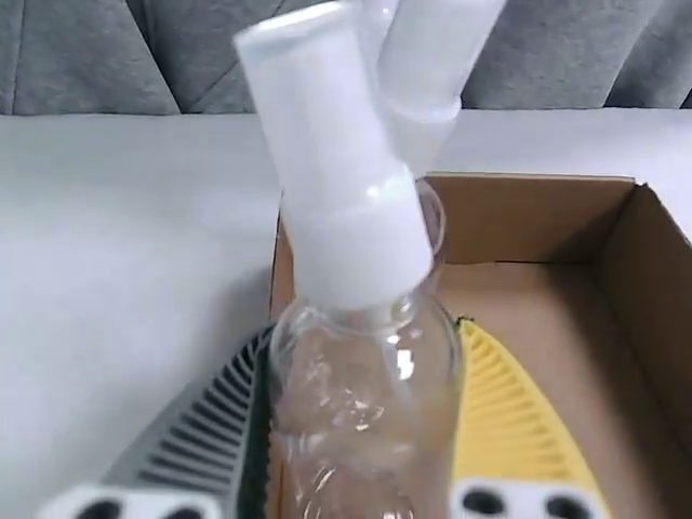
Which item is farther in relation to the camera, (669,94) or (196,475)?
(669,94)

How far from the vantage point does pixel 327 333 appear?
4.08 inches

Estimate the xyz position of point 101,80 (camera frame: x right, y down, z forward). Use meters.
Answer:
(-0.167, -0.121, 0.331)

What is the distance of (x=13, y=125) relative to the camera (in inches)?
13.70

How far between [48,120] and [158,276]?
192mm

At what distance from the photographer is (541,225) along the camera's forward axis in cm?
24.8

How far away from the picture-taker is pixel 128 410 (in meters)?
0.195

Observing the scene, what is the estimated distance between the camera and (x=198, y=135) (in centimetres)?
35.9

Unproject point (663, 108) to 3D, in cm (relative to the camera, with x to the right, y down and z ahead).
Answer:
(28.7, -13.7, 44.4)

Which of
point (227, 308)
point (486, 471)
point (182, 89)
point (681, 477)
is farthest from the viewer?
point (182, 89)

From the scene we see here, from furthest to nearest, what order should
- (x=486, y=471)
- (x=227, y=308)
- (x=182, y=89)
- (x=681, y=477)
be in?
1. (x=182, y=89)
2. (x=227, y=308)
3. (x=681, y=477)
4. (x=486, y=471)

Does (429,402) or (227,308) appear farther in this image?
(227,308)

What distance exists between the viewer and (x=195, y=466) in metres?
0.086

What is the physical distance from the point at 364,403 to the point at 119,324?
0.547 feet

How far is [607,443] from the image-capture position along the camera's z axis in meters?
0.197

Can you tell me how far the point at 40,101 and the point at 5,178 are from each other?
6.6 centimetres

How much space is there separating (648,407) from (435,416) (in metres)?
0.158

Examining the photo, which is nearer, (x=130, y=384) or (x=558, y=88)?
(x=130, y=384)

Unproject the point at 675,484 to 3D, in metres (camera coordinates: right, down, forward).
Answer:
(0.124, 0.085, 0.184)

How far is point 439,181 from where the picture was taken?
22.8 centimetres

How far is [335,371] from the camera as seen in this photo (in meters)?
0.103

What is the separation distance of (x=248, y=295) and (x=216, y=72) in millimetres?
169

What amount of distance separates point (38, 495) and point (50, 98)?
271 mm
